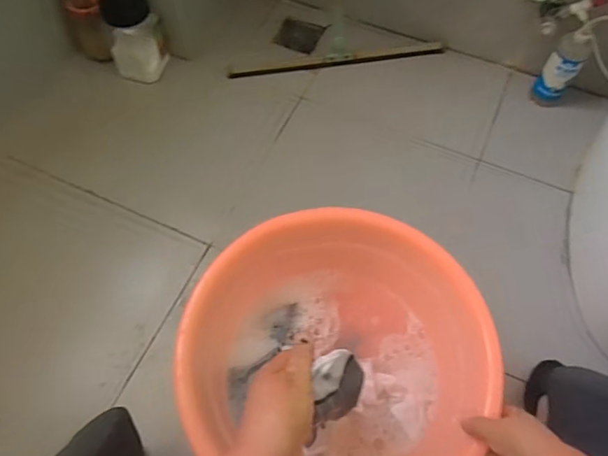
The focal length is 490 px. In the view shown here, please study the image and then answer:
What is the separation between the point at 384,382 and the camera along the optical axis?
24.95 inches

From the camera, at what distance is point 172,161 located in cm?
97.1

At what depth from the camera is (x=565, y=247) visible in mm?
892

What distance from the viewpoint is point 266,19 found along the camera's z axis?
1.168 meters

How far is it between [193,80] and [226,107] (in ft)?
0.380

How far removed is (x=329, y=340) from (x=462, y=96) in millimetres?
669

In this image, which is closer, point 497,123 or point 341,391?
point 341,391

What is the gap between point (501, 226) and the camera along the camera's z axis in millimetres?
924

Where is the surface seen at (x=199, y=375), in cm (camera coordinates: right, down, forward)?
(-12.5, 17.5, 57.7)

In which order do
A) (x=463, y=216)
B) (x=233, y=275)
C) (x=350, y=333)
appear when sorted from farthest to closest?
(x=463, y=216), (x=350, y=333), (x=233, y=275)

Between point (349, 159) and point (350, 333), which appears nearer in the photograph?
point (350, 333)

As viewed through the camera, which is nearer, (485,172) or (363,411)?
(363,411)

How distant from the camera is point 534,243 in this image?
2.942 feet

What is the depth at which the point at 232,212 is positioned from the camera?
93.3cm

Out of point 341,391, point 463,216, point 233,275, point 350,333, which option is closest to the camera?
point 341,391

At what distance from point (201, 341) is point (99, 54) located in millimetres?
758

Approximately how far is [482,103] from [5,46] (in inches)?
38.95

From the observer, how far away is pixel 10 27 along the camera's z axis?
973 millimetres

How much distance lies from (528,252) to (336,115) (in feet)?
1.577

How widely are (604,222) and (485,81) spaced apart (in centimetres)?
44.7

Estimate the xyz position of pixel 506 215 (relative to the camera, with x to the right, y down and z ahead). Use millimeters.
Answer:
(386, -23, 929)

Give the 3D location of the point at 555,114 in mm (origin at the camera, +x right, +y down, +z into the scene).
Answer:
(556, -251, 1075)

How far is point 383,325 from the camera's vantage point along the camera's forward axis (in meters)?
0.685
